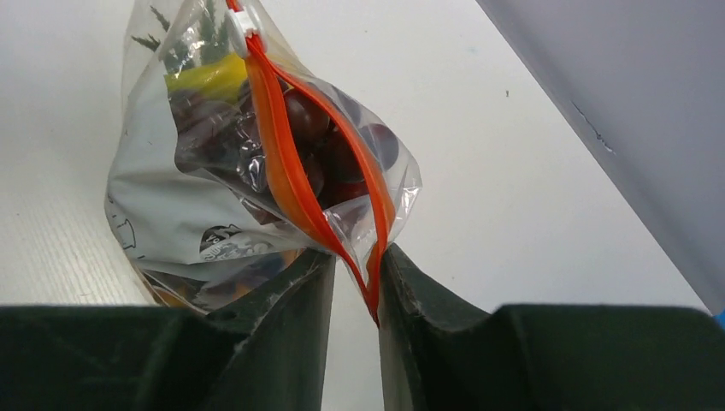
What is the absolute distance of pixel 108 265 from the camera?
327 millimetres

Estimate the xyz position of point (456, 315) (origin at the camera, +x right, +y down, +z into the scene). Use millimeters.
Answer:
(20, 22, 74)

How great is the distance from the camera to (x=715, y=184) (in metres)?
0.47

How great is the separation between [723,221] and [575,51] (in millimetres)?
304

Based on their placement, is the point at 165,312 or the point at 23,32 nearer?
the point at 165,312

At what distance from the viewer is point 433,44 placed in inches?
21.23

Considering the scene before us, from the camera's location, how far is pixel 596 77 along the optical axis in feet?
1.78

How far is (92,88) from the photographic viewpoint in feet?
1.25

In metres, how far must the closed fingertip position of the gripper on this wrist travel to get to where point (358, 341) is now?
0.24

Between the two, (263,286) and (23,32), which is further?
(23,32)

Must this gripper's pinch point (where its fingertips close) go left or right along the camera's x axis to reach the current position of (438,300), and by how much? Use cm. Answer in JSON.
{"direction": "right", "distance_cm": 2.0}

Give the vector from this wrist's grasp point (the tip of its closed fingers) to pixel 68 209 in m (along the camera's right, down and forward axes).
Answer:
(-0.264, -0.013, 0.185)

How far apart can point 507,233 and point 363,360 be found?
0.769 ft

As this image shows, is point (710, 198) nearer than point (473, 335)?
No

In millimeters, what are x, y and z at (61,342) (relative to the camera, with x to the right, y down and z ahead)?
(-25, 12, 31)

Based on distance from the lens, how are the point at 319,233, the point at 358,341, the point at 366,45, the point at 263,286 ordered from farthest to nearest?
the point at 366,45
the point at 358,341
the point at 319,233
the point at 263,286

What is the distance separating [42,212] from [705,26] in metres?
0.72

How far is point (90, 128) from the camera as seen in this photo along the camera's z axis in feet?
1.20

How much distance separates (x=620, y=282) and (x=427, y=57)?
39.7 cm

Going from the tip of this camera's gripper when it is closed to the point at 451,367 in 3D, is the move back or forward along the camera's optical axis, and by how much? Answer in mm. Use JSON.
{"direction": "back", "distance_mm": 100}

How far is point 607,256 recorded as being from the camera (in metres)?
0.48

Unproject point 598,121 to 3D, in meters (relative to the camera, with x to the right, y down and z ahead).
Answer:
(0.367, -0.127, 0.561)

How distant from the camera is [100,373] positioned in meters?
0.03

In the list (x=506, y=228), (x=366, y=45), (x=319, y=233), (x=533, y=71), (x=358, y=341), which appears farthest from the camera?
(x=533, y=71)

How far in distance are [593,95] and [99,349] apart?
0.67m

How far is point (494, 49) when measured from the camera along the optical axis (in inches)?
22.48

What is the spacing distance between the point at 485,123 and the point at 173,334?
0.53 meters
